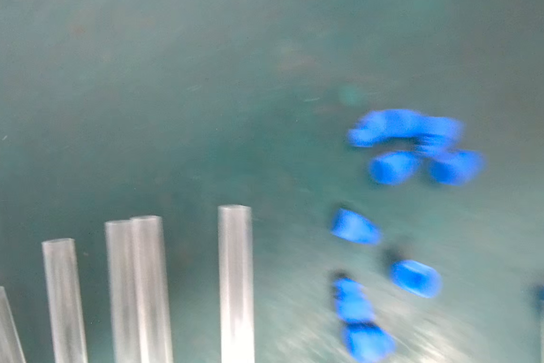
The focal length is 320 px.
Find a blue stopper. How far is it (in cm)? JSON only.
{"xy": [415, 276], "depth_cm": 17.9}
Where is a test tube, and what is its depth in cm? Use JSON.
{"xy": [235, 215], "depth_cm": 19.3}
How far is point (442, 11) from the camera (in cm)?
20.8
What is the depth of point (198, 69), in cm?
20.4
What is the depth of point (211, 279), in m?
0.19
